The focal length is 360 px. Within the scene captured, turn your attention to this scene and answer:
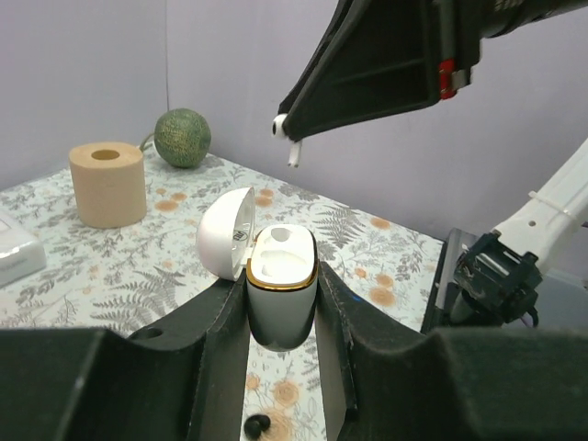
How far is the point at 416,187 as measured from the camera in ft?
2.406

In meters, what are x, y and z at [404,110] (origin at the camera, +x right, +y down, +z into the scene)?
(0.064, -0.061, 0.194)

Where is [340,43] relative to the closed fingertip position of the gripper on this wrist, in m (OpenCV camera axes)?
(0.028, -0.109, 0.031)

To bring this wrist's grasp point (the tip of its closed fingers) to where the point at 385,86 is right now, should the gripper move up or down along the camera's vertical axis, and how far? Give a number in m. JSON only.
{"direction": "up", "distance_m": 0.092}

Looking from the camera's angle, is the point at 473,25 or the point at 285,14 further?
the point at 285,14

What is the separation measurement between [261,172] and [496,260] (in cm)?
58.7

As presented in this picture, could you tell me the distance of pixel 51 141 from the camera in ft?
2.293

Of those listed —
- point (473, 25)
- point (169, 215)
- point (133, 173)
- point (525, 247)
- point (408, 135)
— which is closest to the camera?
point (473, 25)

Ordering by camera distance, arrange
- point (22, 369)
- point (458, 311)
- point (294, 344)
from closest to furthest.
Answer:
point (22, 369)
point (294, 344)
point (458, 311)

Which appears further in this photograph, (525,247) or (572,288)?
(572,288)

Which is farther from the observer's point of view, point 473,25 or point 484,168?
point 484,168

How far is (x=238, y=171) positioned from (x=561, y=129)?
0.610m

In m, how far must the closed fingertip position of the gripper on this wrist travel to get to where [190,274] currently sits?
0.395

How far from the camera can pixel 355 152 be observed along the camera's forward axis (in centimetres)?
75.8

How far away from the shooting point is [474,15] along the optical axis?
0.554 ft

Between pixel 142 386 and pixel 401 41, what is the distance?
19.6 cm

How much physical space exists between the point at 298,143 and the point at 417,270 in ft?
1.543

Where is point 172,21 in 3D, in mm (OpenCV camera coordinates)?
(-263, -465, 820)

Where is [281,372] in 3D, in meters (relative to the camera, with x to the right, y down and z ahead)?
(-0.006, 0.168, 0.406)

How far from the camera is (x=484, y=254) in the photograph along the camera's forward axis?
16.54 inches

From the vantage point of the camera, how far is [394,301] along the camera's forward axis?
0.535m

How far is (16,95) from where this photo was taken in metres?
0.614

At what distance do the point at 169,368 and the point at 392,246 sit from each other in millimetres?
649

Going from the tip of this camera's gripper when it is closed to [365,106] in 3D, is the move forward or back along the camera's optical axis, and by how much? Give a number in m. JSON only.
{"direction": "forward", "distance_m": 0.048}

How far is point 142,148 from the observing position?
79.4 centimetres

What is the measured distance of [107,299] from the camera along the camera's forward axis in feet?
1.488

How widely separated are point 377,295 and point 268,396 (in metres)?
0.236
